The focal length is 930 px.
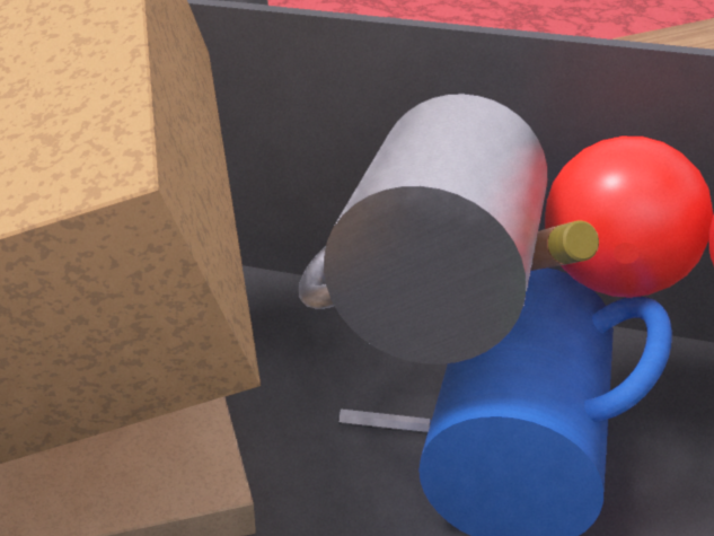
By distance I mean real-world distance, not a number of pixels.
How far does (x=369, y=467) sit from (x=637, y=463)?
0.131m

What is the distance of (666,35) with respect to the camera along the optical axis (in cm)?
94.6

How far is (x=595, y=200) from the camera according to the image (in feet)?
1.306

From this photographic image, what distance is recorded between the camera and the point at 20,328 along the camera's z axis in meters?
0.280

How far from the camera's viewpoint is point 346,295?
1.189 ft

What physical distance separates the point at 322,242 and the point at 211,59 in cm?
12.6

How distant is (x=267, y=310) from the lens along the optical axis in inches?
21.74

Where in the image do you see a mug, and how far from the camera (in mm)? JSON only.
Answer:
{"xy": [437, 234], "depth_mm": 339}

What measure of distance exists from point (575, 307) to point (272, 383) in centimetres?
16.6

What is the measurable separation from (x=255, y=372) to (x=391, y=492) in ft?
0.479

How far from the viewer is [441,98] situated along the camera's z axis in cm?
41.2

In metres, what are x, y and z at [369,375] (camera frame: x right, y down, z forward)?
(0.007, 0.058, 0.506)

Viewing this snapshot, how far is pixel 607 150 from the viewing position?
0.408 meters

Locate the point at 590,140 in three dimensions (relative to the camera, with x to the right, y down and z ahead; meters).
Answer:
(0.121, -0.066, 0.485)

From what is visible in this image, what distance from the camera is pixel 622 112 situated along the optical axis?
1.551 feet
